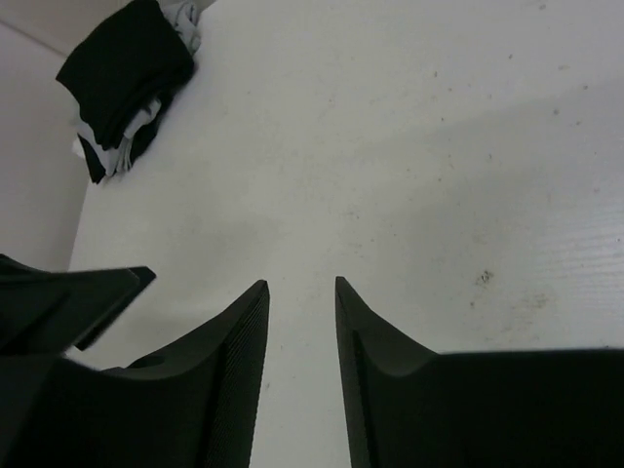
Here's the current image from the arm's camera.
Less than 100 millimeters from the camera: is that where point column 467, row 213 is? True or false?
false
Less than 100 millimeters from the camera: is that where point column 332, row 374 is? True or false?
false
Less than 400 millimeters from the camera: is that where point column 599, row 133 is? True or false?
true
Less than 10 millimeters from the camera: is that where point column 449, row 449 is? True or false?
false
Less than 400 millimeters from the camera: is that where point column 13, row 154 is? True or false?
false
Less than 2000 millimeters from the camera: is that where point column 50, row 188 is? True or false?
true
Compute the depth of point column 485, row 166 in camera coordinates. I need it in mm.
250 millimeters
Taking depth into account, what's the distance between point column 449, row 449 and point column 50, row 188 (mm)?
894 millimeters
